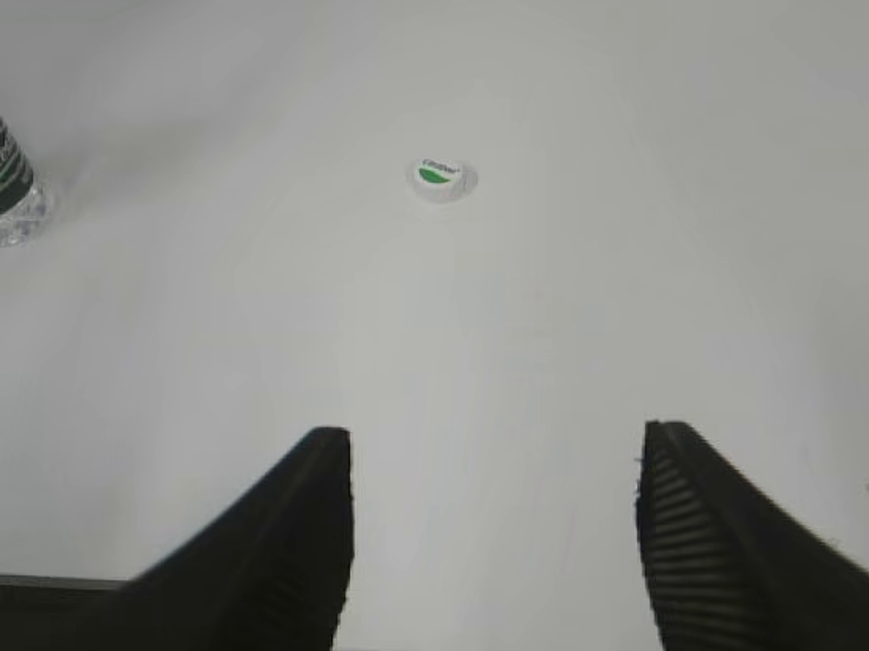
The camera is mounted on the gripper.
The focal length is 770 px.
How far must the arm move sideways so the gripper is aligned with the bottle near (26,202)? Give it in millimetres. left: 259 mm
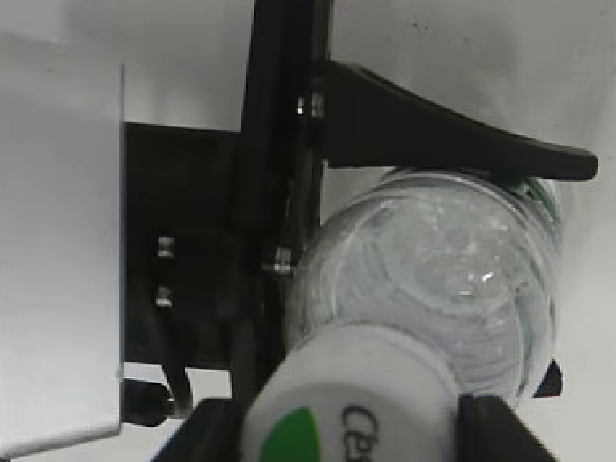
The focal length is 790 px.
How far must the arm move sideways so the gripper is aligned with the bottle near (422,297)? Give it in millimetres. right: 14 mm
